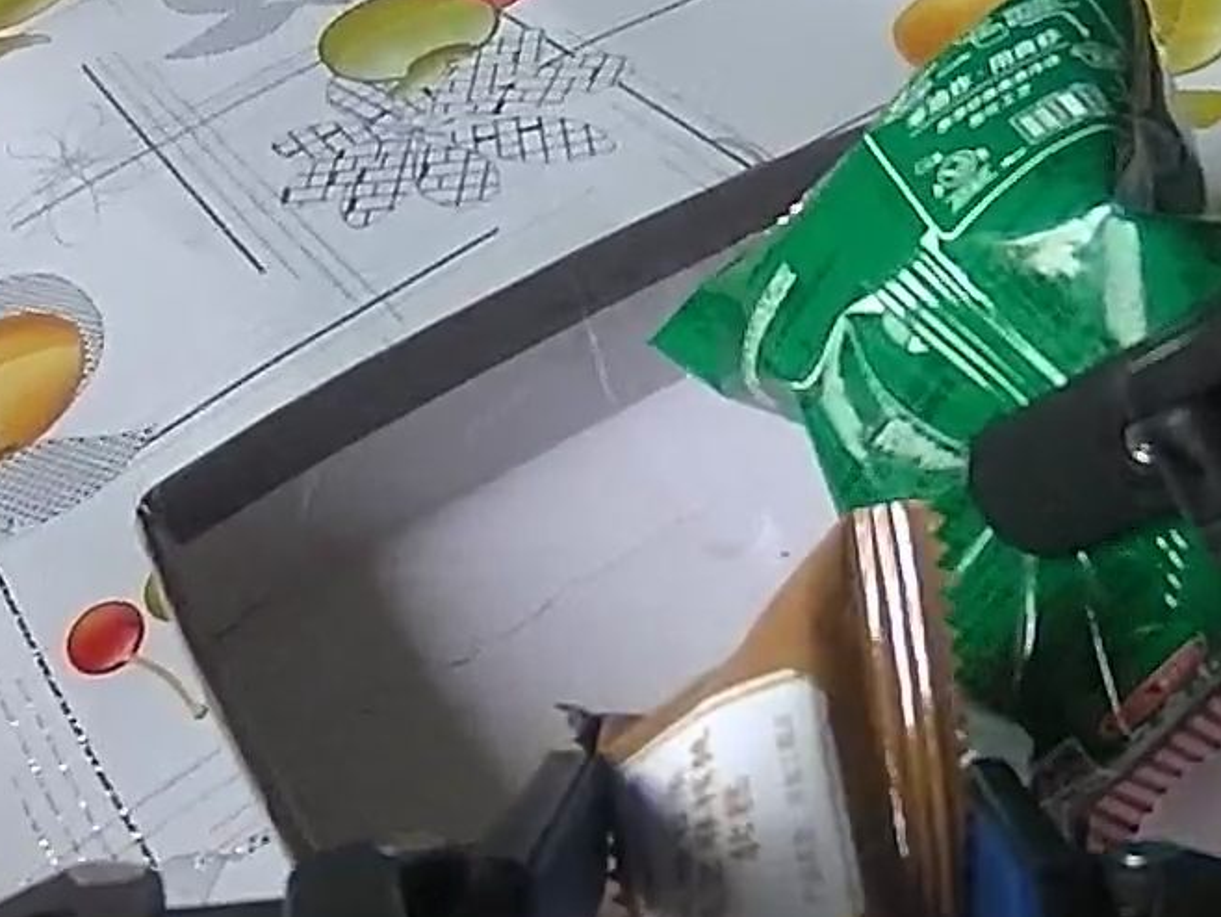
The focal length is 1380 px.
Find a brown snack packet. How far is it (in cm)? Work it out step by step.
Position in the image: (793, 815)
Edges: (619, 852), (964, 814)
Span in the image = √((964 - 619)² + (852 - 814)²) = 347 px
True span ≈ 3.5 cm
Depth = focal length · true span / span in the image = 1380 · 3.5 / 347 = 13.9 cm
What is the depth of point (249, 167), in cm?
34.7
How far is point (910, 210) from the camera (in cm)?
18.1
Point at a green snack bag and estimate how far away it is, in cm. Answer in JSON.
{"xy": [1008, 229], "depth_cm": 17.1}
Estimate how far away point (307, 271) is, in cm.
31.6
